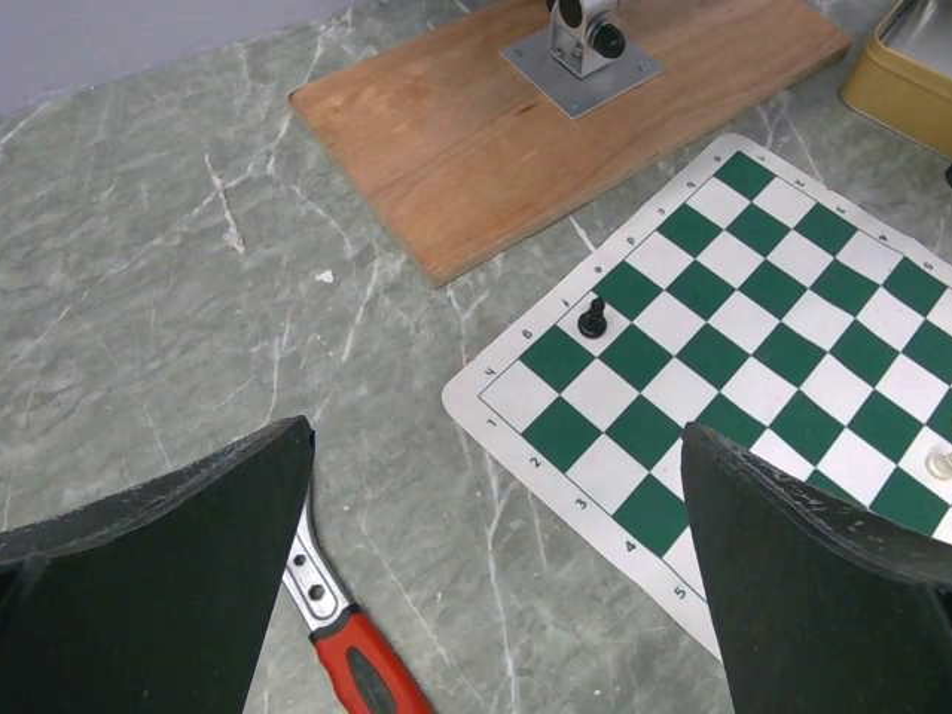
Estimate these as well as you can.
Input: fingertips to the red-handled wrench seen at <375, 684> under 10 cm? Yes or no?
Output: no
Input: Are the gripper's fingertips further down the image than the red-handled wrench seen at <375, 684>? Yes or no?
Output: no
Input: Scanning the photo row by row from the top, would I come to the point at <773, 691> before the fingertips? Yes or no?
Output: no
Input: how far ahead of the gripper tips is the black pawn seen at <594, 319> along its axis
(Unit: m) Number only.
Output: 0.210
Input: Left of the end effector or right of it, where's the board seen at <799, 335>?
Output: right
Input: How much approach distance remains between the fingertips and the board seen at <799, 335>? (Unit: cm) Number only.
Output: 21.1
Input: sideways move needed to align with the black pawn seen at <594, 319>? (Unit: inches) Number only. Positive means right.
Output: +2.1
